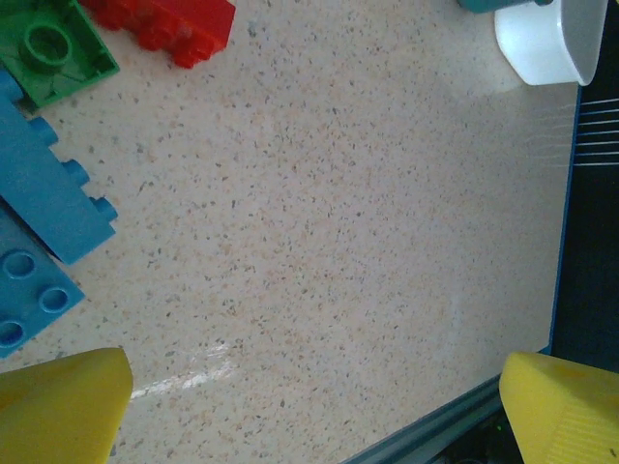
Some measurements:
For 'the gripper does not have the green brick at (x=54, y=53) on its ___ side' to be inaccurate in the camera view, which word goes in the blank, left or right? Left
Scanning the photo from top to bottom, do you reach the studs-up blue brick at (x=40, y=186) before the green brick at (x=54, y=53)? No
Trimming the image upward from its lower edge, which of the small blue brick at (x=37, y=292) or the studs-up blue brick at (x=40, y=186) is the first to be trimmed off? The small blue brick
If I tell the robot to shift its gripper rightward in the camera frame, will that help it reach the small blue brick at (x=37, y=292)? No
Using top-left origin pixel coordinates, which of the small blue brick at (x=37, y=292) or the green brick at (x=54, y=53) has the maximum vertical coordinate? The small blue brick
